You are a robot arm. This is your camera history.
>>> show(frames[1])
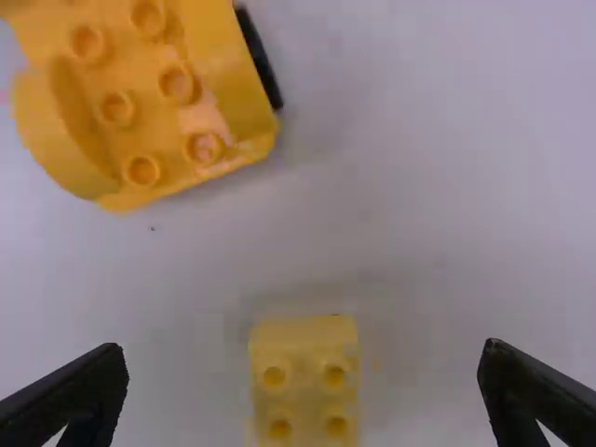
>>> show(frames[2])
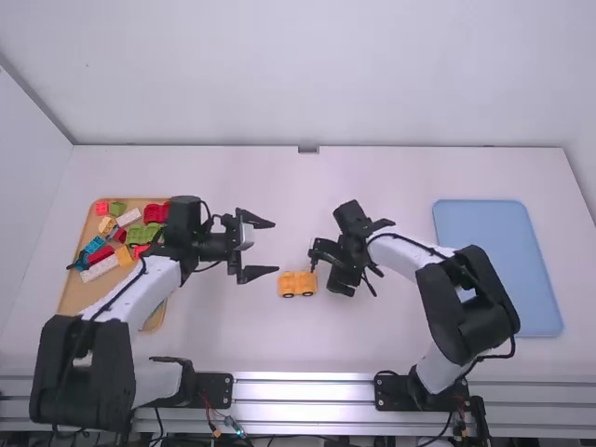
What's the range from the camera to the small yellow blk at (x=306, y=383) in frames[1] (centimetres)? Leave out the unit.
10.0

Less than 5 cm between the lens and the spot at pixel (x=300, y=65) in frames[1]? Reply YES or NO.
NO

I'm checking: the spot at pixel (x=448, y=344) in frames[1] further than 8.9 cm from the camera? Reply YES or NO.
YES

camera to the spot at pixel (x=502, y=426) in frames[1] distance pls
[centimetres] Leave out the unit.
8.3

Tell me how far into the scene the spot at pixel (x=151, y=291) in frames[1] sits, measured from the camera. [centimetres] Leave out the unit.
12.3

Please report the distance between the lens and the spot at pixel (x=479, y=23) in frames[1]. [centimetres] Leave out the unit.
10.6

